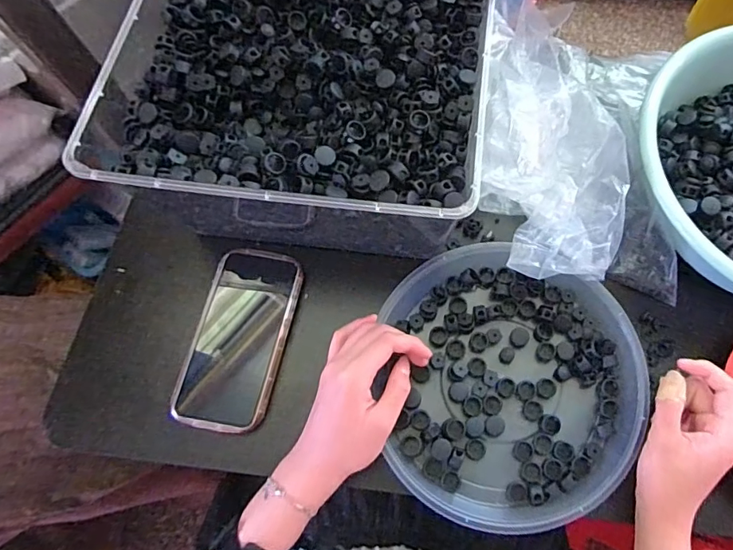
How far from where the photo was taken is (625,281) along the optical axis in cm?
45.3

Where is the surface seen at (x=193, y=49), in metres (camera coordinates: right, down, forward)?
(-0.147, -0.197, 0.459)

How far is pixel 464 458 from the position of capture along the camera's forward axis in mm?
428

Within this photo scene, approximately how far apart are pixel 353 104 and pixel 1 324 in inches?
22.10

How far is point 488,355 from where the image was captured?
0.46 metres

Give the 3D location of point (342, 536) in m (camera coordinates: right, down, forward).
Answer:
(-0.020, 0.277, 0.553)

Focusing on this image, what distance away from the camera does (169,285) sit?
0.51 meters

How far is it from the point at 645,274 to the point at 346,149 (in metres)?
0.30

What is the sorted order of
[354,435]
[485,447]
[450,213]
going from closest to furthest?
[450,213] < [354,435] < [485,447]

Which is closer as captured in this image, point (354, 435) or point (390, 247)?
point (354, 435)

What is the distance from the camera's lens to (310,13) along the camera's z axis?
1.520ft

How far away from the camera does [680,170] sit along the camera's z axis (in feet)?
1.38

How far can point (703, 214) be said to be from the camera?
38.8 cm

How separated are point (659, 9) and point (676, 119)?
156.9 centimetres

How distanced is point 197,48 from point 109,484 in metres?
0.59

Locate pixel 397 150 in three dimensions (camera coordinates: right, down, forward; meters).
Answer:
(0.026, -0.097, 0.388)

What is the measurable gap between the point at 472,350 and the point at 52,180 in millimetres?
784

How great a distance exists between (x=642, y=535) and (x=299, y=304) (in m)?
0.35

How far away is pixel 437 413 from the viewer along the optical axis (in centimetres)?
44.1

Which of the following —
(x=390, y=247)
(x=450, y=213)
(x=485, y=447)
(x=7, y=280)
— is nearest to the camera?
(x=450, y=213)

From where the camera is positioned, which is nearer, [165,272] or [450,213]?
[450,213]

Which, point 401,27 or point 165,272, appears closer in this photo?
point 401,27

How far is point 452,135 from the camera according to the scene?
1.348 ft
